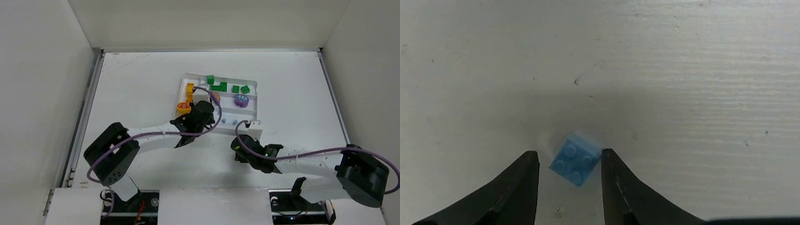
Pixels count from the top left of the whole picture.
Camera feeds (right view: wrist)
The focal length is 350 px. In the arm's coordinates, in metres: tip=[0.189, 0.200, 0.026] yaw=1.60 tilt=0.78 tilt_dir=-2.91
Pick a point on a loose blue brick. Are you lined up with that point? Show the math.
Loose blue brick: at (576, 159)
Spot straight below the gripper: (569, 157)
Offset right in the image ≈ 0.003 m
Offset up in the image ≈ 0.000 m
Image right, in the arm's axes = (cos(yaw), sin(yaw)) = (cos(1.60), sin(1.60)) = (-0.029, 1.000)
Image up, in the arm's axes = (-sin(yaw), cos(yaw)) = (-1.000, -0.029)
Move = offset right · image right + offset up · image up = 0.003 · (-0.029, 1.000) + 0.000 · (-1.000, -0.029) = (0.000, 0.003) m
New position = tip + move = (0.189, 0.200) + (0.000, 0.003) = (0.189, 0.203) m
Length of the move = √(0.000² + 0.003²) = 0.003 m
Lined up (within 0.02 m)? 0.003 < 0.02, so yes
